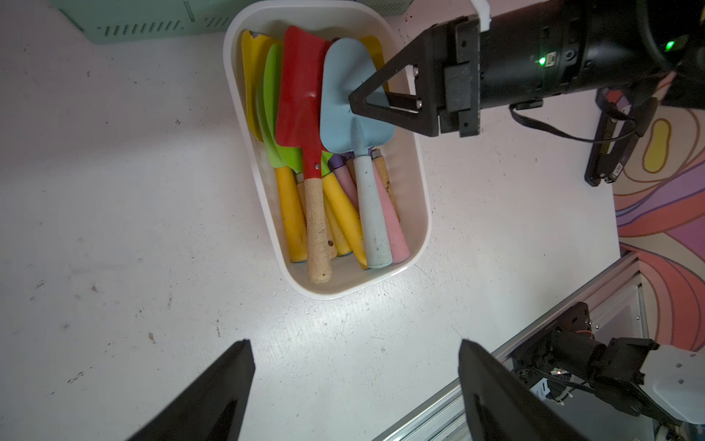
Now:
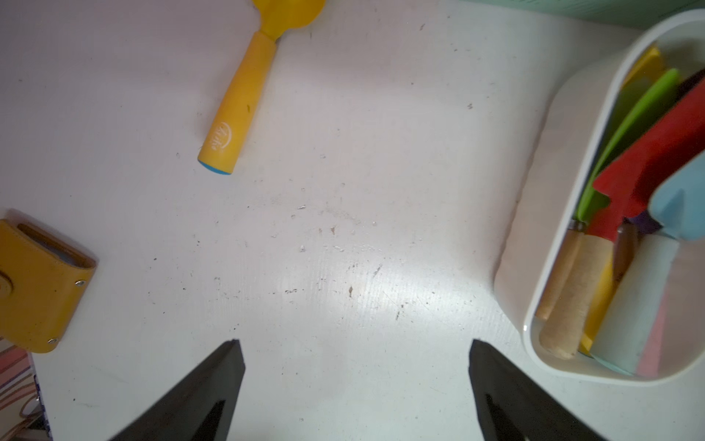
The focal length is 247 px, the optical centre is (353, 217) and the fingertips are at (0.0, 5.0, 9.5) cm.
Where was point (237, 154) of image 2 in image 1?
out of view
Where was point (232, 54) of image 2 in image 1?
out of view
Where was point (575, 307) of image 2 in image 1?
[312, 238]
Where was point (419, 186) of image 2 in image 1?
[168, 206]
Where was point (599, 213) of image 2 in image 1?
[303, 162]
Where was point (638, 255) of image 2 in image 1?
[356, 179]
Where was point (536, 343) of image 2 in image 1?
[305, 282]
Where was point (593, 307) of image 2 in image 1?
[352, 234]
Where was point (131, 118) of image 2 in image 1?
out of view
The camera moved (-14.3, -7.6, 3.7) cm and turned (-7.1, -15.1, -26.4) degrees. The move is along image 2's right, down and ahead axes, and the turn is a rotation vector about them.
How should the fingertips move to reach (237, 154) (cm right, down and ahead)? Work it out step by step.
Match in image 1: out of view, so can't triangulate
Depth by eye ≈ 19.3 cm
Right of the camera ≈ -9.1 cm
Down from the camera ≈ -4.6 cm
Offset = (right, down, depth) − fingertips = (-9.1, -4.6, 19.3) − (0.0, 5.0, 9.5) = (-9.1, -9.6, 9.8) cm
Would the fingertips close on that exact spot? no
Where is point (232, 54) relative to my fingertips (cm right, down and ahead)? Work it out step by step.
Match in image 1: out of view, so can't triangulate
Depth by eye ≈ 19.6 cm
Right of the camera ≈ -9.7 cm
Down from the camera ≈ -12.1 cm
Offset = (right, down, depth) − fingertips = (-9.7, -12.1, 19.6) − (0.0, 5.0, 9.5) = (-9.7, -17.1, 10.1) cm
Would the fingertips close on that exact spot? no
